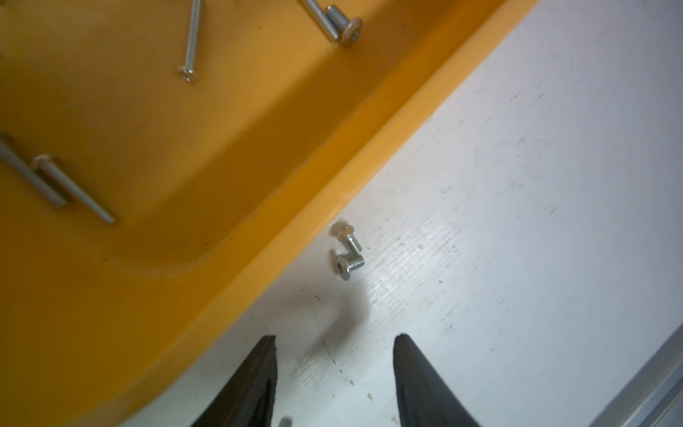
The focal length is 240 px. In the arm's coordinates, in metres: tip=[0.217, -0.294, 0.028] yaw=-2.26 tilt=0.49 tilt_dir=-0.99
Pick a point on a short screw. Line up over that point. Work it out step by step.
Short screw: pixel (345, 235)
Spot straight below the gripper: (332, 321)
Offset right in the image ≈ 0.005 m
Offset up in the image ≈ 0.039 m
Image right, in the arm's axes = (cos(yaw), sin(yaw)) = (cos(-2.26), sin(-2.26)) = (-0.636, -0.772)
Image up, in the arm's axes = (-sin(yaw), cos(yaw)) = (0.772, -0.636)
Move = offset right × image right + offset up × image up = 0.005 × (-0.636, -0.772) + 0.039 × (0.772, -0.636) = (0.027, -0.029) m
New position = tip + move = (0.217, -0.294) + (0.027, -0.029) = (0.244, -0.323) m
Distance to move = √(0.027² + (-0.029)²) = 0.040 m
Lined up already (within 0.02 m)? 0.040 ≥ 0.02, so no
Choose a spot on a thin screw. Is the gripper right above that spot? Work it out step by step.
Thin screw: pixel (188, 73)
Spot straight below the gripper: (332, 321)
Offset right in the image ≈ -0.060 m
Offset up in the image ≈ 0.105 m
Image right, in the arm's axes = (cos(yaw), sin(yaw)) = (cos(-2.26), sin(-2.26)) = (-0.636, -0.772)
Image up, in the arm's axes = (-sin(yaw), cos(yaw)) = (0.772, -0.636)
Move = offset right × image right + offset up × image up = -0.060 × (-0.636, -0.772) + 0.105 × (0.772, -0.636) = (0.119, -0.020) m
New position = tip + move = (0.217, -0.294) + (0.119, -0.020) = (0.336, -0.314) m
Distance to move = √(0.119² + (-0.020)²) = 0.121 m
Lined up (within 0.02 m)? 0.121 ≥ 0.02, so no
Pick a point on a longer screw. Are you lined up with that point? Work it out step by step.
Longer screw: pixel (331, 27)
Spot straight below the gripper: (332, 321)
Offset right in the image ≈ -0.001 m
Offset up in the image ≈ 0.127 m
Image right, in the arm's axes = (cos(yaw), sin(yaw)) = (cos(-2.26), sin(-2.26)) = (-0.636, -0.772)
Image up, in the arm's axes = (-sin(yaw), cos(yaw)) = (0.772, -0.636)
Move = offset right × image right + offset up × image up = -0.001 × (-0.636, -0.772) + 0.127 × (0.772, -0.636) = (0.099, -0.080) m
New position = tip + move = (0.217, -0.294) + (0.099, -0.080) = (0.316, -0.374) m
Distance to move = √(0.099² + (-0.080)²) = 0.127 m
Lined up (within 0.02 m)? 0.127 ≥ 0.02, so no
